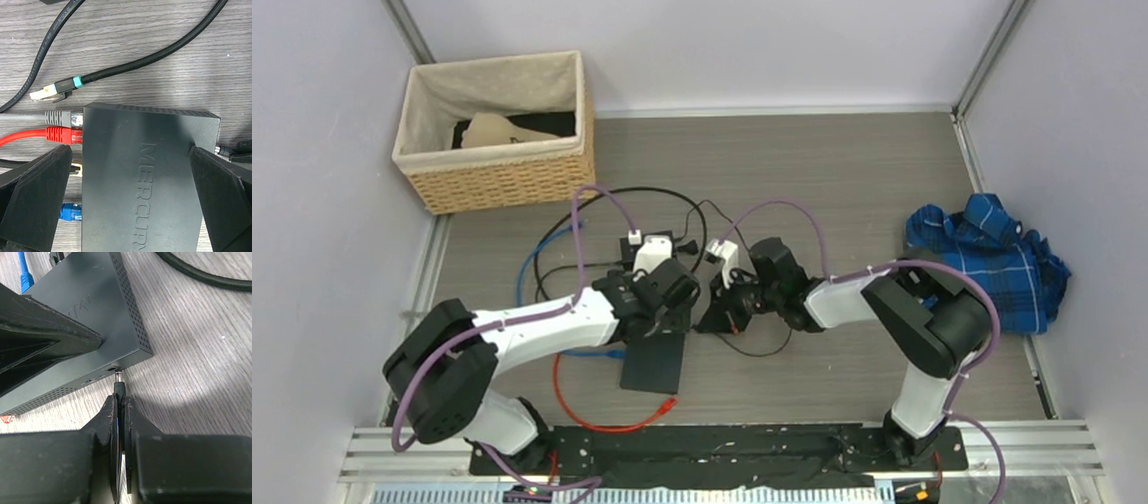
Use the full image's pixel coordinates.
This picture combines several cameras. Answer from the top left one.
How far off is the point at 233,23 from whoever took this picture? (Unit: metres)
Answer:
0.150 metres
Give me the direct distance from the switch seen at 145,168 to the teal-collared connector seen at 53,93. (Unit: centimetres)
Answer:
9.2 centimetres
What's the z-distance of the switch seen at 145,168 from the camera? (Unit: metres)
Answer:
0.155 metres
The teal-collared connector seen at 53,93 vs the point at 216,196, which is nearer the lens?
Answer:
the point at 216,196
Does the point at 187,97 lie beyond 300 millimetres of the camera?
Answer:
no
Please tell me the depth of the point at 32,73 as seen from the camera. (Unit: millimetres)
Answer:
160 millimetres
